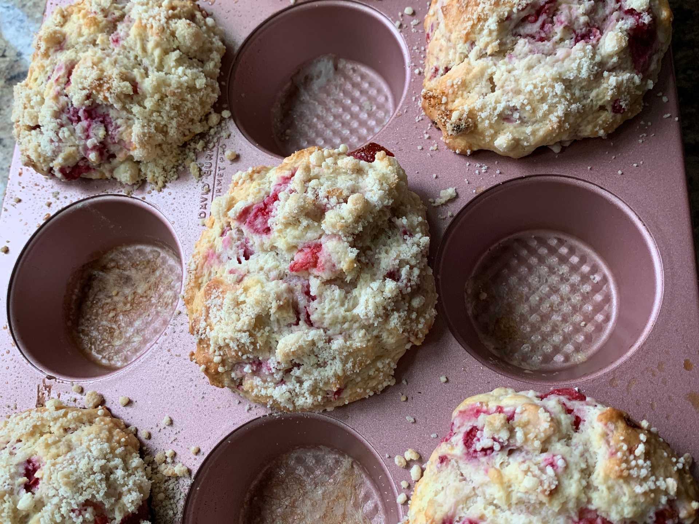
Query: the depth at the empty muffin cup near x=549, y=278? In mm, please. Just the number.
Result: 270
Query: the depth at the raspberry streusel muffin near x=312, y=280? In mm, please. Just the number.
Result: 235
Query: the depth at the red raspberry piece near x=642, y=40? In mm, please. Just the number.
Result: 241
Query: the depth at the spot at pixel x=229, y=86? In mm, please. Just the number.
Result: 284
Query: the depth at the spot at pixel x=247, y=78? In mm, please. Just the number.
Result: 293
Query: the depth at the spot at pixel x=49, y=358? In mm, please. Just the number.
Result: 274
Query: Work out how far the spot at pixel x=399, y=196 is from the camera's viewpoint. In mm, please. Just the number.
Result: 243
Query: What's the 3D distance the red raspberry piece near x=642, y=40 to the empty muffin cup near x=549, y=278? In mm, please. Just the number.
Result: 81
